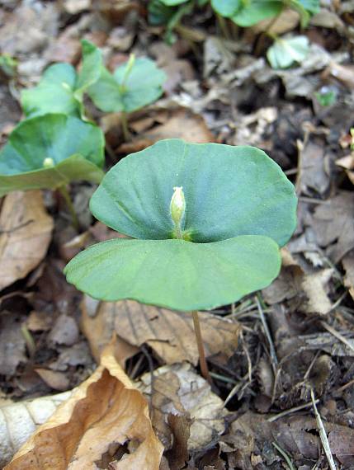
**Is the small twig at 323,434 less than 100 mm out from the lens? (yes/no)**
No

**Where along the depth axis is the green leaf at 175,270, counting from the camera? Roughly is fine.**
About 127 mm.

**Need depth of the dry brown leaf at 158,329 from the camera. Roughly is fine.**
Its depth is about 178 mm.

